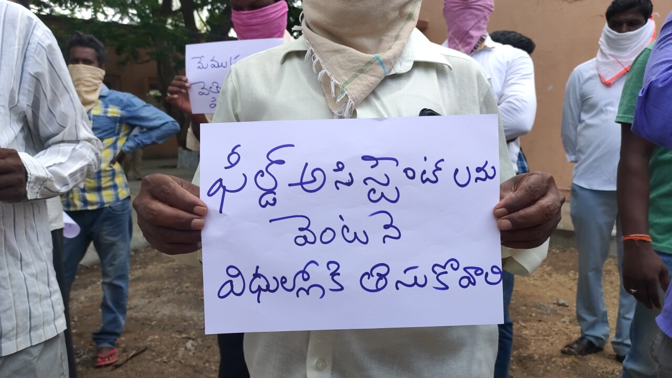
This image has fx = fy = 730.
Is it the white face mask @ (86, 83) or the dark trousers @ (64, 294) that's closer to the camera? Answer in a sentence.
I'd say the dark trousers.
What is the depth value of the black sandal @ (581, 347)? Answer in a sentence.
It's about 11.8 ft away.
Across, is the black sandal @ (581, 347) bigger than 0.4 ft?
no
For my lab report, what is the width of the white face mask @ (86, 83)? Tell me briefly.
Around 0.5 ft, I'd say.
